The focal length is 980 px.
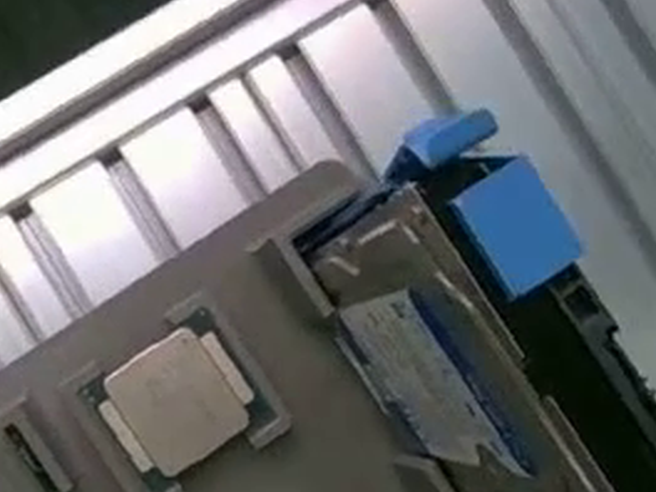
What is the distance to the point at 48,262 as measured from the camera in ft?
1.205

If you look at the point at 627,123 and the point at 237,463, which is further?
the point at 627,123

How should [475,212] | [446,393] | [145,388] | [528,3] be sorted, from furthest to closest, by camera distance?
[528,3] > [145,388] > [446,393] > [475,212]

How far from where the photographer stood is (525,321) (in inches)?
9.02

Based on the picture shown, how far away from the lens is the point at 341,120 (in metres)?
0.393

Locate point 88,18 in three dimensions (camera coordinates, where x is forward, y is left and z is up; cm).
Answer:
(124.9, 30.5, 29.1)

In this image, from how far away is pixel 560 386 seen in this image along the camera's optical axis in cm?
22.9

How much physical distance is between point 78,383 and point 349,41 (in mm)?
169

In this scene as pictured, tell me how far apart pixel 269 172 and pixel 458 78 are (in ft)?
0.273

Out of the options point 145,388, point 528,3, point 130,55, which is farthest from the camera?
point 528,3

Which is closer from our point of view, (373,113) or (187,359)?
(187,359)

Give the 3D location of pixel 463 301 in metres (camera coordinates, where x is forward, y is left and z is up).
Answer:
(0.236, -0.030, -0.013)

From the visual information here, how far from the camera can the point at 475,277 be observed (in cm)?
22.8

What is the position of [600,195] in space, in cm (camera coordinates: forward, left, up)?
(41.0, -10.3, 1.9)

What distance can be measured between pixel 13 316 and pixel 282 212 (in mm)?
108

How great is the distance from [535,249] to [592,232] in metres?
0.189

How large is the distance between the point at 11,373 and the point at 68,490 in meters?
0.052

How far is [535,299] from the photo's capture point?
230 mm

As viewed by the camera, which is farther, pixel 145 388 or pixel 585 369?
pixel 145 388

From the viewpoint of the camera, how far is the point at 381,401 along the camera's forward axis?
0.357m

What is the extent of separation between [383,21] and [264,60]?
0.167 ft

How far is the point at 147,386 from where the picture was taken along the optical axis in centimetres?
34.0

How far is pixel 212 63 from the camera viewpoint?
1.259ft
